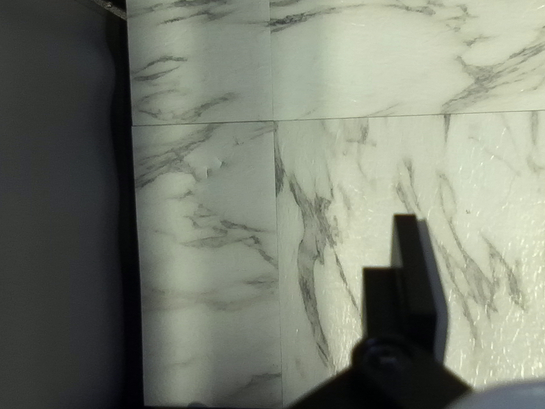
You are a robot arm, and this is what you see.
Operator: How far back from point (14,38) is point (306,222) along the optical axis?
Robot: roughly 0.089 m
Operator: How far away from the viewer does point (129,379) sit?
Robot: roughly 0.696 m
Operator: Depth of point (4,134) from the viewer?
Robot: roughly 0.538 m
Operator: camera to point (61,188) distance pls
Robot: roughly 0.609 m
Operator: I'd like the distance from the camera to point (529,3).
Robot: roughly 0.581 m
Operator: How far off is point (297,316) from whoever took this picture?
Robot: roughly 0.646 m
